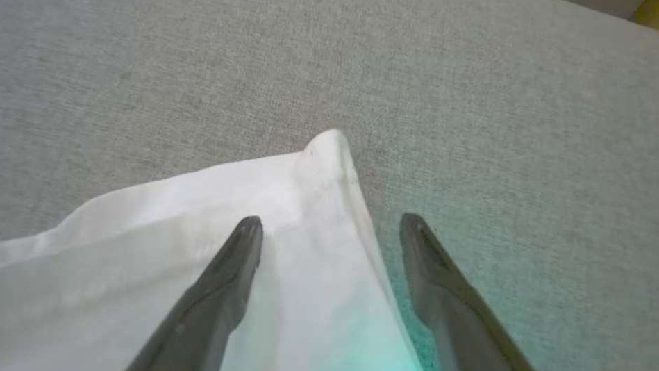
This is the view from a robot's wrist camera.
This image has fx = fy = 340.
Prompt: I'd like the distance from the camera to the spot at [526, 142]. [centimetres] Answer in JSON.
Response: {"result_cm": 13}

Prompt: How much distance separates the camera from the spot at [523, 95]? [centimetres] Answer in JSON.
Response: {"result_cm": 14}

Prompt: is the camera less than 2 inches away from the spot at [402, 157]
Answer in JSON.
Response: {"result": false}

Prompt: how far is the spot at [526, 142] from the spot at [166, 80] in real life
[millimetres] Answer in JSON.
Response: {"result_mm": 140}

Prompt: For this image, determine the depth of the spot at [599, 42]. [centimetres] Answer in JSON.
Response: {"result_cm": 16}

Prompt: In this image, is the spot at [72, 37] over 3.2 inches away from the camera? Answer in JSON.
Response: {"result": true}

